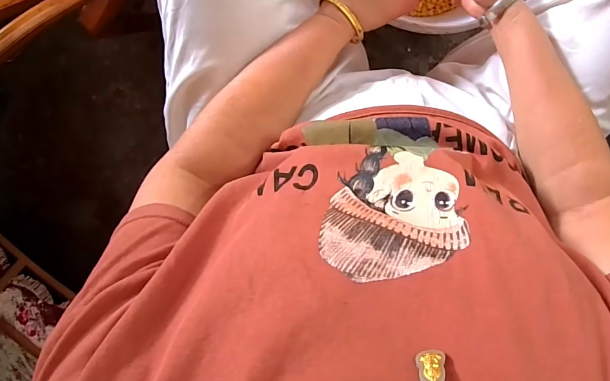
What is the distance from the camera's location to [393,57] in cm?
80.8

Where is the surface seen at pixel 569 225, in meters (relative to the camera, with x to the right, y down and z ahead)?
(0.237, 0.041, 0.303)

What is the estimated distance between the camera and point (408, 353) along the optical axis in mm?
185

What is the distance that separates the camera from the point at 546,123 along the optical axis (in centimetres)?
32.1

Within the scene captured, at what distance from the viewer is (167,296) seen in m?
0.216

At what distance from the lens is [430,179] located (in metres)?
0.261

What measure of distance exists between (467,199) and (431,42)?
2.227ft

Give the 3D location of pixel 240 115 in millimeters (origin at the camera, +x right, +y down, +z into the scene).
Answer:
(-58, -66, 349)

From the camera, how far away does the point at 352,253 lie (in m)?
0.222

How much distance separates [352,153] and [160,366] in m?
0.195

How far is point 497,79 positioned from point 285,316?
1.143ft

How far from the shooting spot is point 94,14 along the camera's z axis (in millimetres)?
543

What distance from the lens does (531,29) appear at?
319 millimetres

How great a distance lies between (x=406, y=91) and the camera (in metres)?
0.368

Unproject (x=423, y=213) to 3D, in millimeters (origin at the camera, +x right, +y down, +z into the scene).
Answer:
(74, 16, 245)
